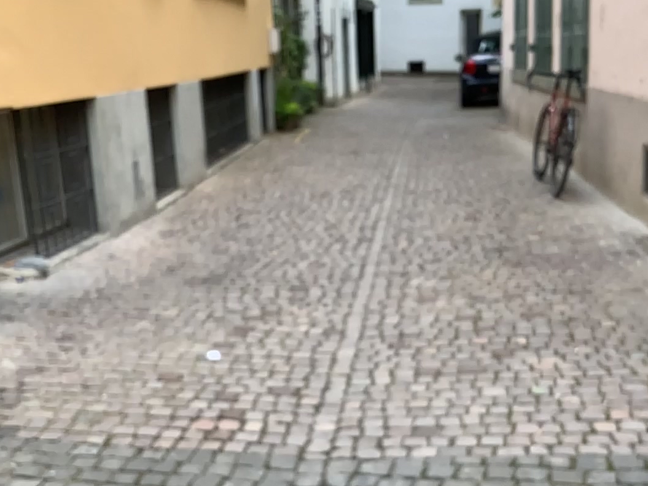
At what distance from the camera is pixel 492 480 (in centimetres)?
327

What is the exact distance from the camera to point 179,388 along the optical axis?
4.28 m

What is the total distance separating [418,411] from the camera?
3933 mm

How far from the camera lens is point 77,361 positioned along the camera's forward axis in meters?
4.64

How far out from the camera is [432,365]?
4459 millimetres

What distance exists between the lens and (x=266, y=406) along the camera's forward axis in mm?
4049
